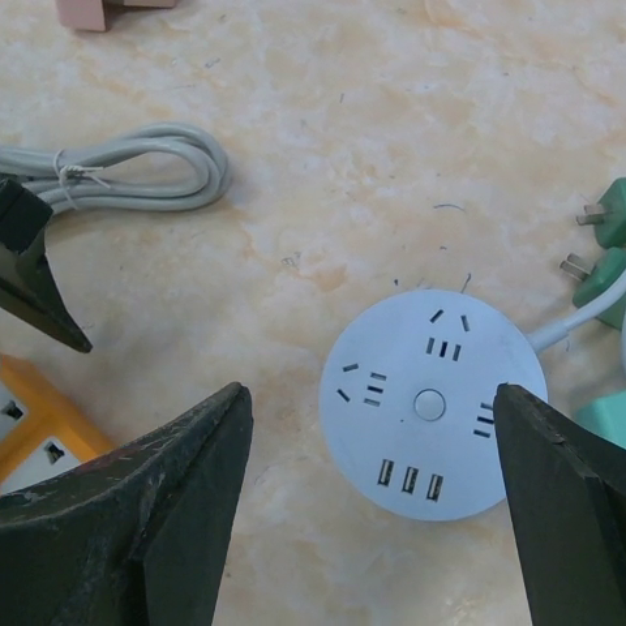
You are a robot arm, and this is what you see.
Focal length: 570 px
**Question:** After mirroring the image left-to-right, would the orange socket strip sit to the right or left of the round white socket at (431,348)?
**Answer:** Right.

**Question:** If you cut out the round white socket and the orange socket strip and pasted them in a row keeping their left-to-right order, which would be leftmost, the round white socket or the orange socket strip?
**Answer:** The orange socket strip.

